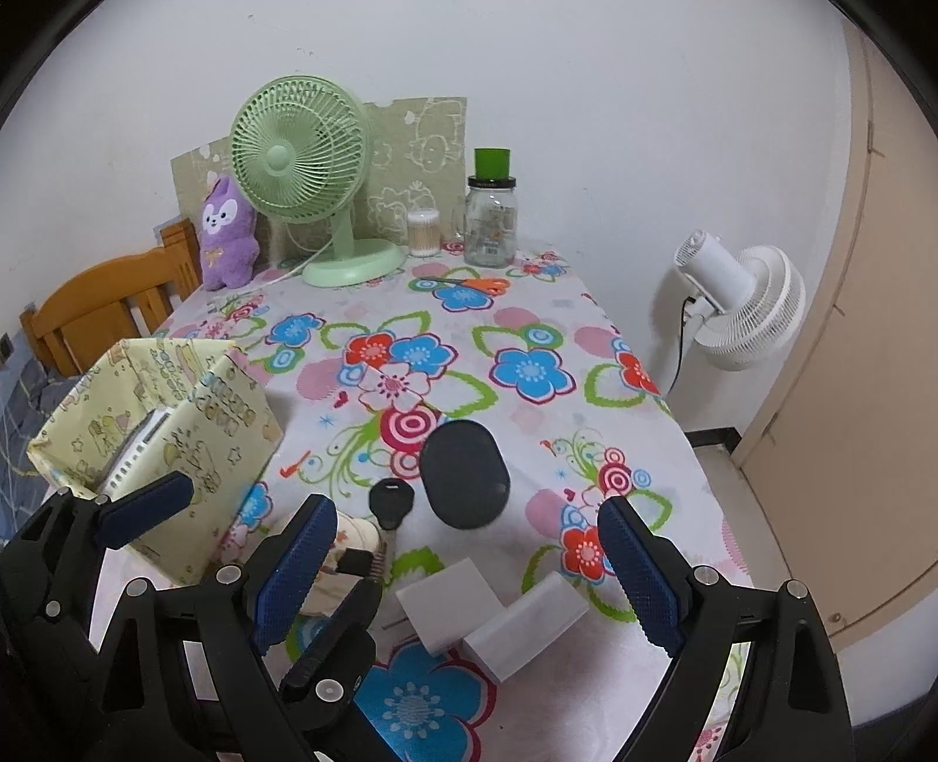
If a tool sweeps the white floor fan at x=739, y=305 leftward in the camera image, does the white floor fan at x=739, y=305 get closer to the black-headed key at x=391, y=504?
yes
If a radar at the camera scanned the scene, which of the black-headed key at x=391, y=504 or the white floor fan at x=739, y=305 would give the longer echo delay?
the white floor fan
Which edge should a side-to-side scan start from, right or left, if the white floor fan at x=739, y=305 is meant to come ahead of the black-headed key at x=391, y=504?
right
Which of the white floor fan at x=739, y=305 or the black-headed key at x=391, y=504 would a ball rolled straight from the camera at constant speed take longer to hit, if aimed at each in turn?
the white floor fan
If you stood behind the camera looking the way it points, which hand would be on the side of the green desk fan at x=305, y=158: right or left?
left
